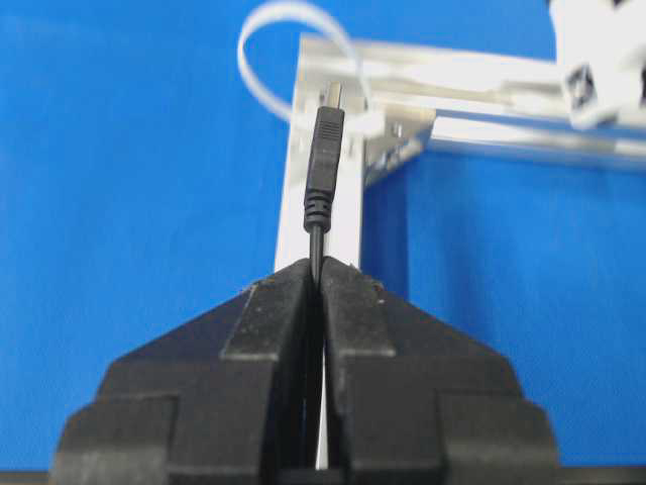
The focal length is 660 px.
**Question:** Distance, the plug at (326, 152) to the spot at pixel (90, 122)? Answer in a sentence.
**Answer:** A string stretched from the plug at (326, 152) to the spot at pixel (90, 122) would measure 162mm.

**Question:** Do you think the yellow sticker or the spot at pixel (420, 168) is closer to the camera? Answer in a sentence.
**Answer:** I'd need a view that shows the yellow sticker, and this one doesn't.

